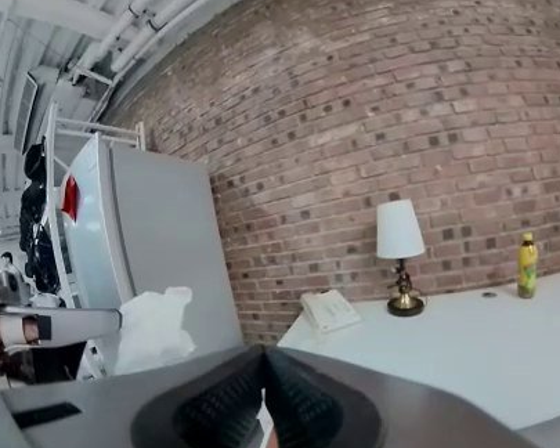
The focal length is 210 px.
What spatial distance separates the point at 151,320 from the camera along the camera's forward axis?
16.9 cm

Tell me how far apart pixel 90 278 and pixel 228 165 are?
2.600ft

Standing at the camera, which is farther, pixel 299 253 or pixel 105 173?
pixel 299 253

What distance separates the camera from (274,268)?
3.142ft

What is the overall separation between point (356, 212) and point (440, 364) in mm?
587

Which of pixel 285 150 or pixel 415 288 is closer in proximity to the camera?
pixel 415 288

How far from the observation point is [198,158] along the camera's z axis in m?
1.096

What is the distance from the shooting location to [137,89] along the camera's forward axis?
1.331 meters

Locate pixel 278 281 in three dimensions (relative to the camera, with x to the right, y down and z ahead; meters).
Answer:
(-0.005, 0.271, 0.955)

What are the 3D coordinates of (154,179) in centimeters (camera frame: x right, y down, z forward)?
(-46.3, -17.3, 69.1)

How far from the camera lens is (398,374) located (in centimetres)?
36.4

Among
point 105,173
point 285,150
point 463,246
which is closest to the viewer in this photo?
point 105,173

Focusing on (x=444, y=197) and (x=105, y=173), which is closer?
(x=105, y=173)

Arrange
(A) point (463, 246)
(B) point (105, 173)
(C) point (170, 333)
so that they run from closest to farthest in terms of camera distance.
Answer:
(C) point (170, 333) → (B) point (105, 173) → (A) point (463, 246)

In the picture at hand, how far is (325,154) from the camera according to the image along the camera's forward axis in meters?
0.836

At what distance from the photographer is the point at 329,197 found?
2.761ft

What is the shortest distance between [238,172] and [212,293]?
59.2cm

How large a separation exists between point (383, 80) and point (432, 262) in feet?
2.436

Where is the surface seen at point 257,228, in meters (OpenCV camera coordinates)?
(-0.105, 0.023, 0.978)

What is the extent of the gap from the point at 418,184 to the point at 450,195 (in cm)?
13.0

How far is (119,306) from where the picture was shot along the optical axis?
0.504m

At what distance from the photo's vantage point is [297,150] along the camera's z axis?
0.879 m

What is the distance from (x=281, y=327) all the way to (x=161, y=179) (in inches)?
34.15
